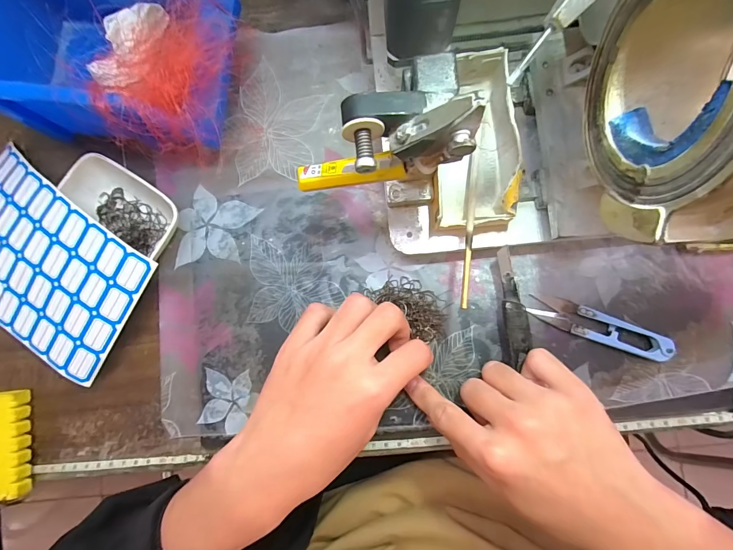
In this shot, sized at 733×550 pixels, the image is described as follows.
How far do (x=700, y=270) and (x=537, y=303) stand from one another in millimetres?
124

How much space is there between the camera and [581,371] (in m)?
0.266

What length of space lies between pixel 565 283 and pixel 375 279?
14.7 centimetres

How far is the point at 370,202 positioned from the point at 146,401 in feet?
0.799

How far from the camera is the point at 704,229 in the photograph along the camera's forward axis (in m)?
0.135

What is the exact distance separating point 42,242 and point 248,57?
0.222m

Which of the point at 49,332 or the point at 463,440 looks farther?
the point at 49,332

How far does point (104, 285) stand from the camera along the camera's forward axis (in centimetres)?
26.4

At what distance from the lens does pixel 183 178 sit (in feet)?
0.977

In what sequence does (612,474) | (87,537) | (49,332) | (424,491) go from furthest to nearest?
(424,491), (49,332), (87,537), (612,474)

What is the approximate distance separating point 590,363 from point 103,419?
390 mm

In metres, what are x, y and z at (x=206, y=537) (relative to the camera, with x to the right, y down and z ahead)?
(-0.091, 0.149, 0.198)

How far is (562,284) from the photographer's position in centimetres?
27.0

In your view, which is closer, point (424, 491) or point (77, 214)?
point (77, 214)

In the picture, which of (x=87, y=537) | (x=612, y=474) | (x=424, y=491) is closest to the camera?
(x=612, y=474)

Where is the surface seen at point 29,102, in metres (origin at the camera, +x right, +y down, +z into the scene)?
(-0.248, -0.127, 0.257)

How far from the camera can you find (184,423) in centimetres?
27.7

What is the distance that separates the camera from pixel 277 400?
21.0 centimetres

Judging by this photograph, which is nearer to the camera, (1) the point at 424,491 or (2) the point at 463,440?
(2) the point at 463,440

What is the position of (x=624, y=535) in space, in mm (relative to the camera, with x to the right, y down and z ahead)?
(139, 140, 188)

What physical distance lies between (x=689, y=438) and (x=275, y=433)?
1.103 metres

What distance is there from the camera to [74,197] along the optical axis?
0.932 feet

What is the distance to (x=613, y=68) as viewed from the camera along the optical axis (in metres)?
0.156
